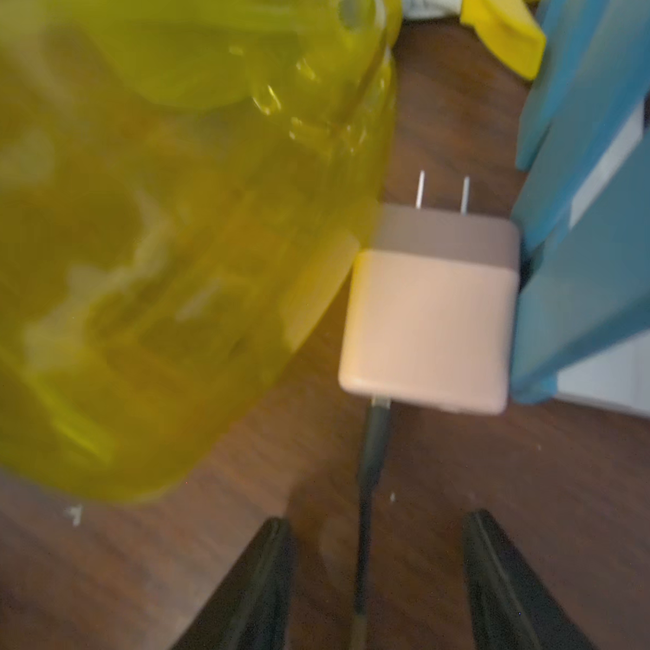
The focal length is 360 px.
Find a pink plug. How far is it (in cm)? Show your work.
Pixel: (429, 314)
Edge pixels: (420, 405), (447, 211)
Apparent size = √((447 - 420)² + (405 - 211)²) = 196 px
Real size ≈ 4.8 cm
Distance = focal length · real size / apparent size = 360 · 4.8 / 196 = 8.8 cm
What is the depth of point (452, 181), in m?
0.12
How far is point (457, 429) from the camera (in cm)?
10.3
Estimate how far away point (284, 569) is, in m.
0.09
